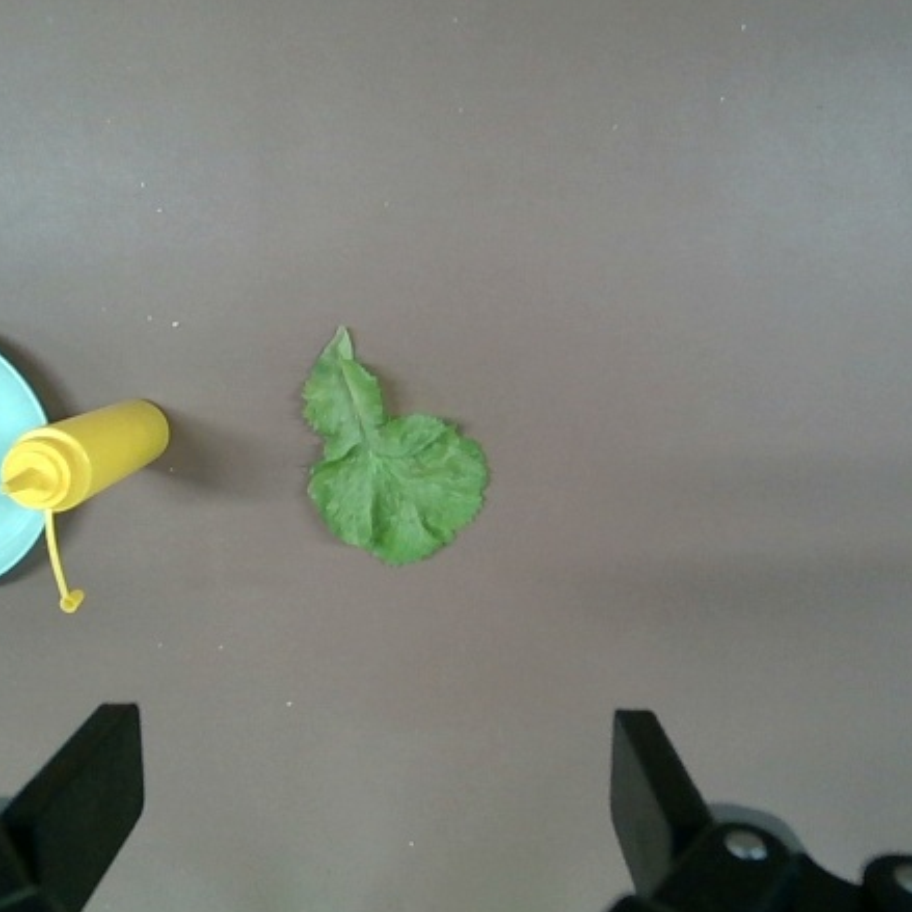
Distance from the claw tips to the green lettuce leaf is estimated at 0.407 metres.
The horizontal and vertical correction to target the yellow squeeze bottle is 0.186 metres to the left and 0.014 metres up.
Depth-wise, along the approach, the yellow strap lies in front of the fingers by 0.302 metres.
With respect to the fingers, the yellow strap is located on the left.
